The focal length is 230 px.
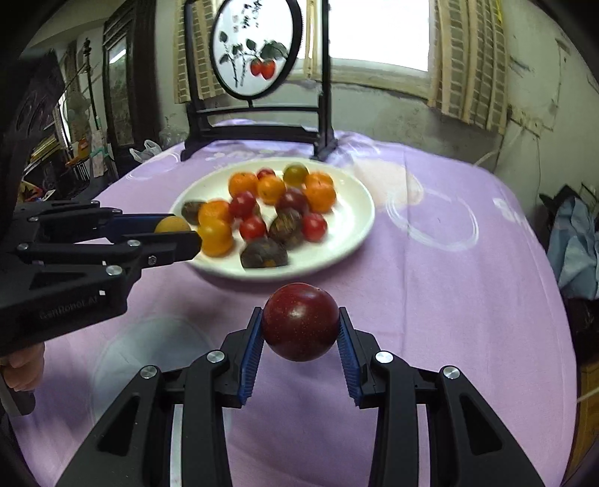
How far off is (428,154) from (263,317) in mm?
522

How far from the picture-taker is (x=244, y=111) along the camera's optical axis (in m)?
0.429

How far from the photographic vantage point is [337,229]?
266 millimetres

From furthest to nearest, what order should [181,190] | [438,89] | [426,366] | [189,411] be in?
[438,89] → [181,190] → [426,366] → [189,411]

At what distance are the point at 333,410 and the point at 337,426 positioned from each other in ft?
0.045

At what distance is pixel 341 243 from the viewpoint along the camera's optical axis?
243 millimetres

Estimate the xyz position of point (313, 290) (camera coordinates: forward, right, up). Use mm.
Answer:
(108, 6, -17)

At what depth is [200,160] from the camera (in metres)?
0.458

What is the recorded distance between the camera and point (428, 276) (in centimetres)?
21.6

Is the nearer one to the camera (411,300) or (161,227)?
(161,227)

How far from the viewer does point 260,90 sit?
1.230ft

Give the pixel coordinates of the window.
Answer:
[378,33]

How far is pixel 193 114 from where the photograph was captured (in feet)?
1.510

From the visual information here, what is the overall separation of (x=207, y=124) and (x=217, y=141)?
0.197 feet

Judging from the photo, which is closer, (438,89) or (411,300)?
(411,300)

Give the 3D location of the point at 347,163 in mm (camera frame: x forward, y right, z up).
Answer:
(404, 89, 172)

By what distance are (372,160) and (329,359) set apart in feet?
1.224

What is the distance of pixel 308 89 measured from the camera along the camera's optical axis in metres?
0.869
